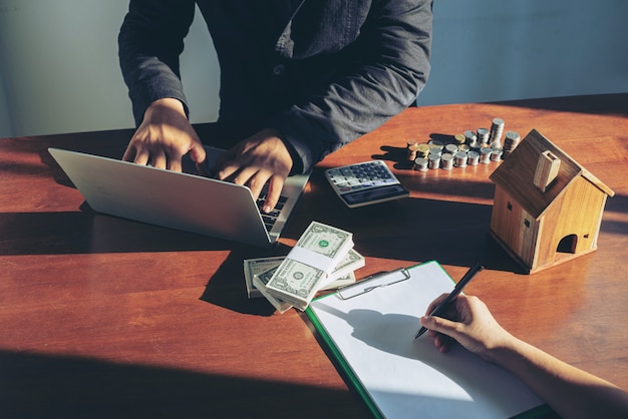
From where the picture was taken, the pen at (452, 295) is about one hundred twenty-two centimetres away.
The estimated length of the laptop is thirty-six centimetres.
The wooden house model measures eighteen centimetres across.
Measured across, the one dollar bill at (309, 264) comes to six centimetres.
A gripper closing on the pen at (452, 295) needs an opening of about one centimetre.
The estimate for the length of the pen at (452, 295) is thirteen centimetres.
